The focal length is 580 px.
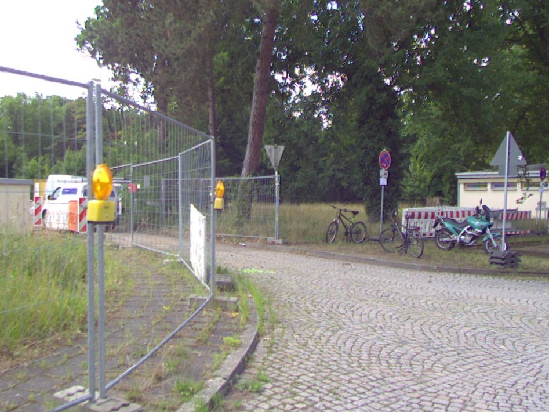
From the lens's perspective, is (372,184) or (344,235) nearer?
(344,235)

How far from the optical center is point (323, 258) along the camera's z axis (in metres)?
13.8

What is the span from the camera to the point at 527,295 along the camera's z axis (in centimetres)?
969

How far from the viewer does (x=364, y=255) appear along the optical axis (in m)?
14.5

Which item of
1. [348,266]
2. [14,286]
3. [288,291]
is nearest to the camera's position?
[14,286]

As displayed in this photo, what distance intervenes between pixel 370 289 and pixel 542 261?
719cm

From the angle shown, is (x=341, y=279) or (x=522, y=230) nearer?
(x=341, y=279)

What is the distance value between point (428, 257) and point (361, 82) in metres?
8.95

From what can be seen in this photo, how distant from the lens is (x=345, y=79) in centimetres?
2249

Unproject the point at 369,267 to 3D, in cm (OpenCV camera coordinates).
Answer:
(196, 124, 1242)

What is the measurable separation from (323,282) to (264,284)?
4.16ft

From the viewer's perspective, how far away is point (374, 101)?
2211cm

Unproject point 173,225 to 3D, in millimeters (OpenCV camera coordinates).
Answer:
(-3898, 713, 21745)

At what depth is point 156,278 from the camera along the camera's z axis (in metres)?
8.53

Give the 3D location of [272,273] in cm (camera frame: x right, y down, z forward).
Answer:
(-5, 115, 1034)

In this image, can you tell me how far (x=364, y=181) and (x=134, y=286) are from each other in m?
18.1

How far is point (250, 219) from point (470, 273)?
31.3ft

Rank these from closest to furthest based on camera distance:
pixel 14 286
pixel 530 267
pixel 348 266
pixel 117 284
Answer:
1. pixel 14 286
2. pixel 117 284
3. pixel 348 266
4. pixel 530 267

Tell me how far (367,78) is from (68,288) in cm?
1706

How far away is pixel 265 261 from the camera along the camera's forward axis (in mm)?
12285

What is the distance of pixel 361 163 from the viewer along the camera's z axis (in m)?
24.4

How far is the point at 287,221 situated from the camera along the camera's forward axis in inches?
756

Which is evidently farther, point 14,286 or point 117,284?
point 117,284
